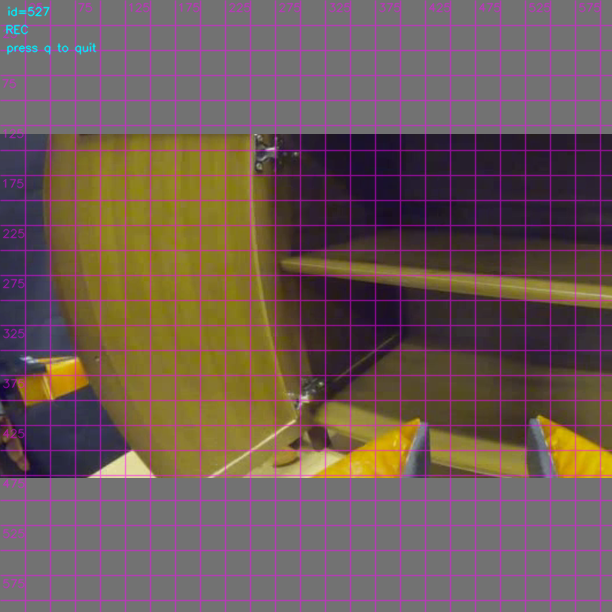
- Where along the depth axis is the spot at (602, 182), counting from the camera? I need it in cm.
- 37.0 centimetres.
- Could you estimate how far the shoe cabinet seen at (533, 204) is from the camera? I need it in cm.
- 45.6 centimetres.
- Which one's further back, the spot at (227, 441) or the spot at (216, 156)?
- The spot at (227, 441).
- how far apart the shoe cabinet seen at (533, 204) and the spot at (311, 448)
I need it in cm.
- 60.3 centimetres.
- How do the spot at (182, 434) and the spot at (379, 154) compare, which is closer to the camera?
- The spot at (182, 434).
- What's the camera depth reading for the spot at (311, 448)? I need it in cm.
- 62.9 centimetres.
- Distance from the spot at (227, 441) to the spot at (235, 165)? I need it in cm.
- 37.7 centimetres.
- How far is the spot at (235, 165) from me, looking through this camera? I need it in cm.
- 38.9 centimetres.
